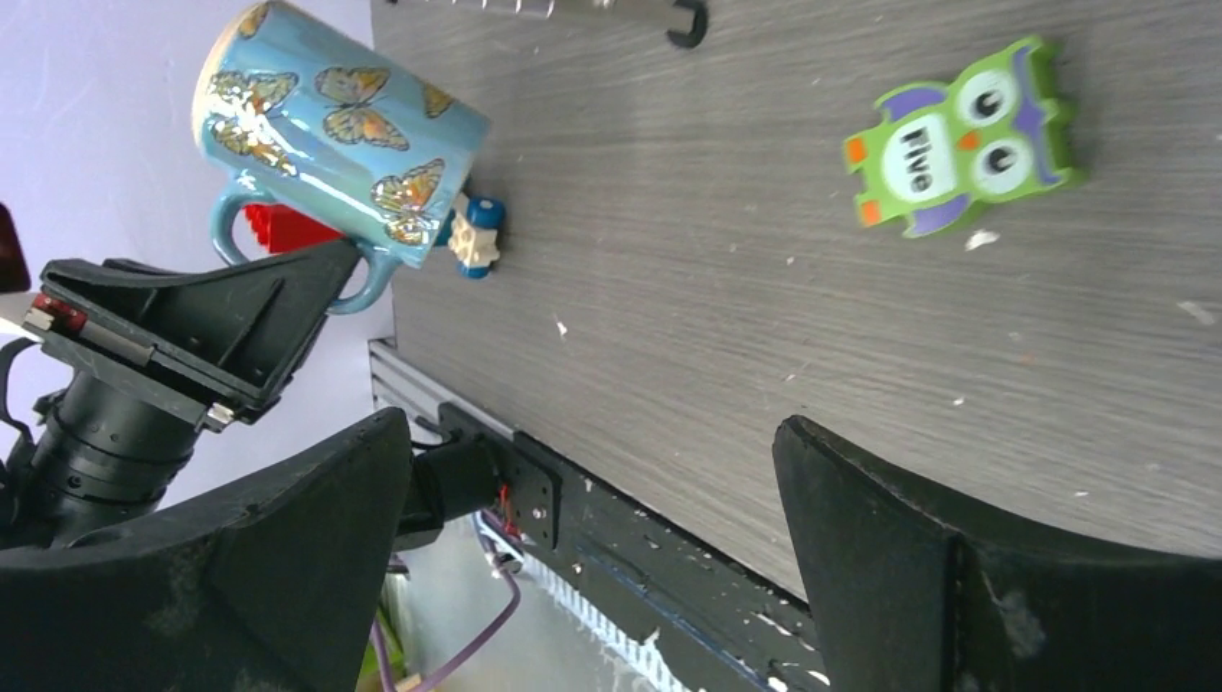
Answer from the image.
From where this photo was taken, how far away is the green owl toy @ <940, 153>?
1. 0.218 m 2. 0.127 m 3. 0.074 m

1. 0.218 m

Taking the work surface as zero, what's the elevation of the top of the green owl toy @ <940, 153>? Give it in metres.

0.019 m.

